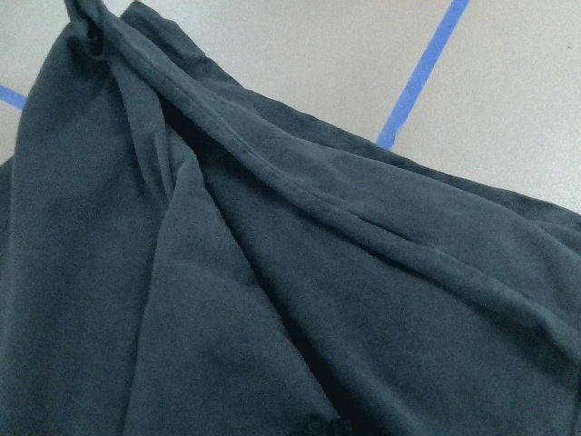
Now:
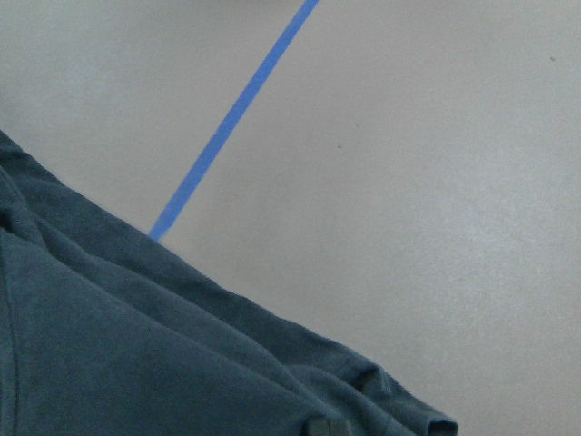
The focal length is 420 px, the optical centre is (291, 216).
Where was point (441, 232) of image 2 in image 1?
out of view
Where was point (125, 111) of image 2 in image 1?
[337, 20]
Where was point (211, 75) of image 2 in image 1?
out of view
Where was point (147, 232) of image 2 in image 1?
[380, 126]
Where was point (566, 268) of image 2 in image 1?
out of view
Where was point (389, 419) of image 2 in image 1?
out of view
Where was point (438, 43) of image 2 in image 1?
out of view
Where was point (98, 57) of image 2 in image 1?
out of view
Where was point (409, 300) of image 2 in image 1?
out of view
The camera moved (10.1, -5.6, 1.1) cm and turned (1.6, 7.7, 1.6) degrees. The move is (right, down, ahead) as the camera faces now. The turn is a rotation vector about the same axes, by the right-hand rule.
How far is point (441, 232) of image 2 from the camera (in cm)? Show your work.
Match in image 1: out of view, so can't triangulate
Depth ≈ 24.3 cm
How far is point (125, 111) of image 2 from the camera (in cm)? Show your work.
Match in image 1: (337, 20)
Lens distortion: small
Corrected for the turn = (337, 20) rotated by (-1.6, -7.7, -1.6) degrees = (275, 35)
Shift in x = 275 − 125 = 150 px
Pixels from centre = 275 − 291 = -16 px
Depth = (focal length × move right − pixels from centre × move ahead) / shift = (420 × 10.1 − (-16) × 1.1) / 150 = (4242 − (-17.6)) / 150 = 4259.6 / 150 = 28.4 cm
